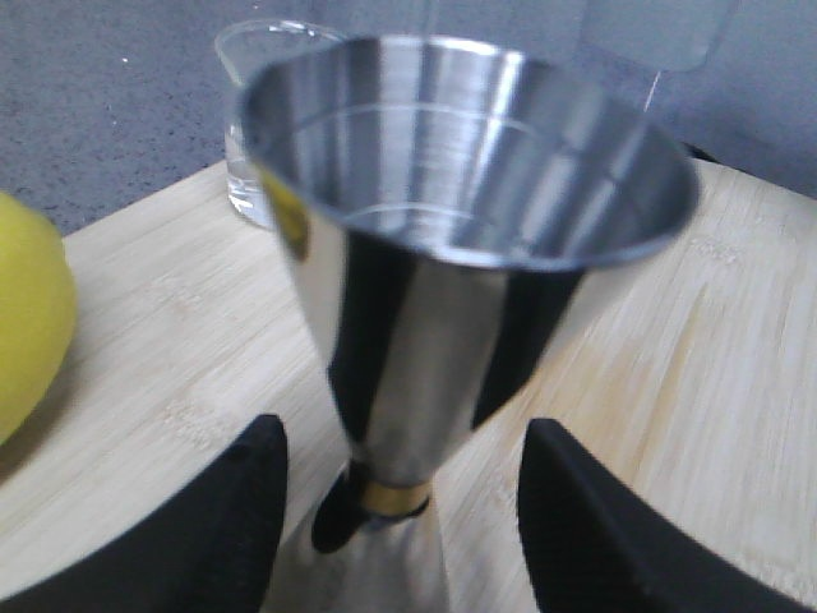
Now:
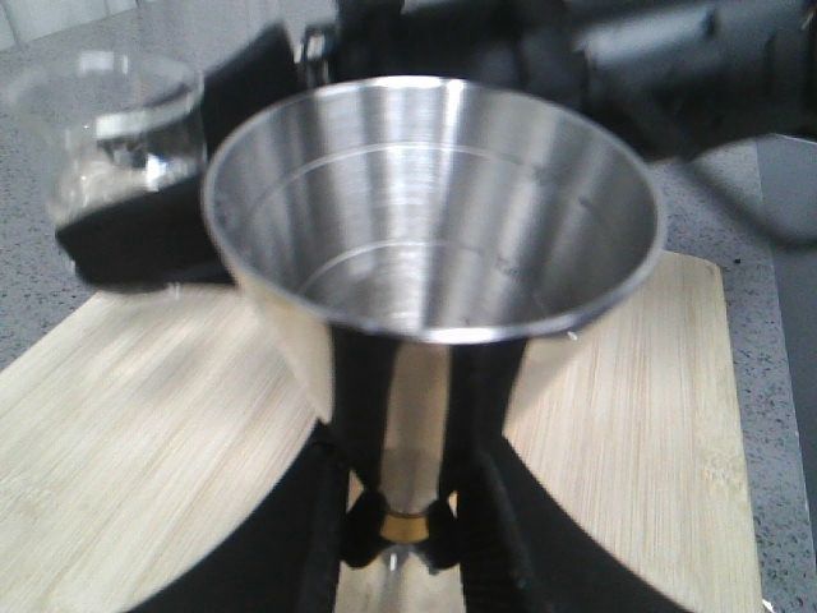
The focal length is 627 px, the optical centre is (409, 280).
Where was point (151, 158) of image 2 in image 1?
out of view
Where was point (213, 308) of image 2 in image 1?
hidden
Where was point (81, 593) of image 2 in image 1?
[221, 392]
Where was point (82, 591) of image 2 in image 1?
[222, 391]
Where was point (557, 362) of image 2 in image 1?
moved
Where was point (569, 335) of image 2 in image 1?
moved
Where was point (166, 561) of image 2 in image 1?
[306, 385]
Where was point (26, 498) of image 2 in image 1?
[177, 299]
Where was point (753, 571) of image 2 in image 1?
out of view
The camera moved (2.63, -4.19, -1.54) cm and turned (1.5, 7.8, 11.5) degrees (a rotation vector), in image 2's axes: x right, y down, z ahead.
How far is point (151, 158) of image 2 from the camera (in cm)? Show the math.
Match in image 1: out of view, so can't triangulate
Depth ≈ 17.4 cm
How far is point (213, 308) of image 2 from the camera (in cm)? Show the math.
Match in image 1: hidden, so can't triangulate
Depth ≈ 28.4 cm
